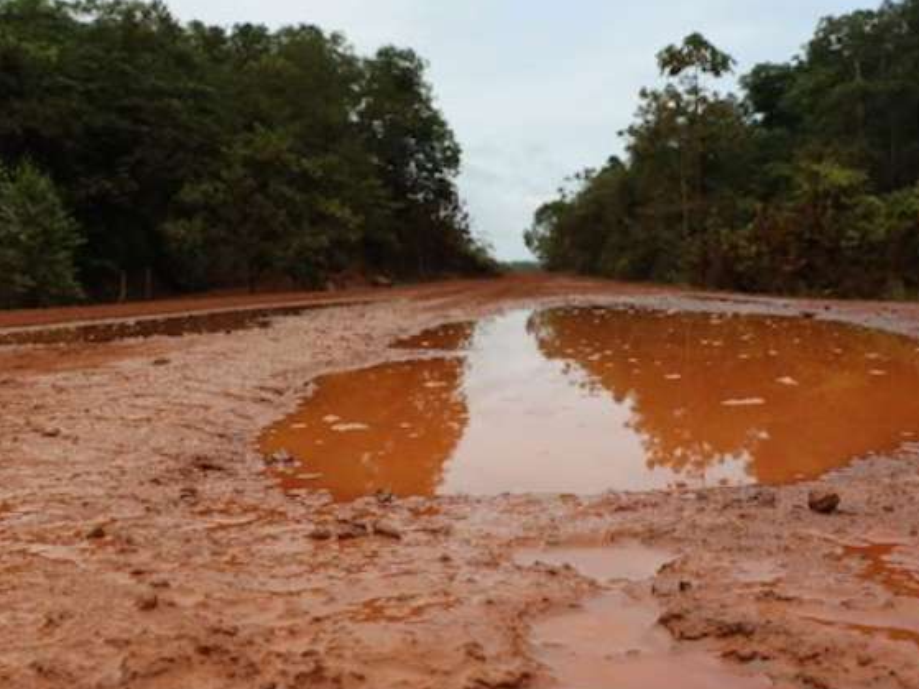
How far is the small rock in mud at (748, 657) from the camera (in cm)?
213.5
